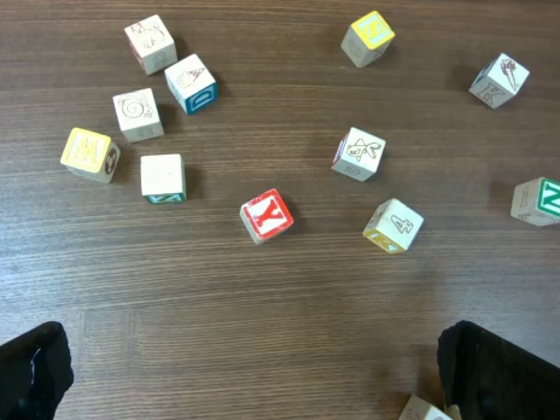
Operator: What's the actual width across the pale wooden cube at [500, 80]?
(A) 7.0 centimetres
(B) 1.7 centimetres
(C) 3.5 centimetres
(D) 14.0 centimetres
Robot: C
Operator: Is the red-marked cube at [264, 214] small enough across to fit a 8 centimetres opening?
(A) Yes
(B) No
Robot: A
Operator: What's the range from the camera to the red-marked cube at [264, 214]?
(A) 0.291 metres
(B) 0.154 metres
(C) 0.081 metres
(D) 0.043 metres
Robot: A
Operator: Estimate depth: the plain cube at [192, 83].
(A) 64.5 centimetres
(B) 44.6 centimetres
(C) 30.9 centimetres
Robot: C
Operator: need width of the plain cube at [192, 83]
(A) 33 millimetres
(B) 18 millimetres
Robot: A
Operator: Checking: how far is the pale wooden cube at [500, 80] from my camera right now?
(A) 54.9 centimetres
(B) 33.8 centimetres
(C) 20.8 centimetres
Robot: B
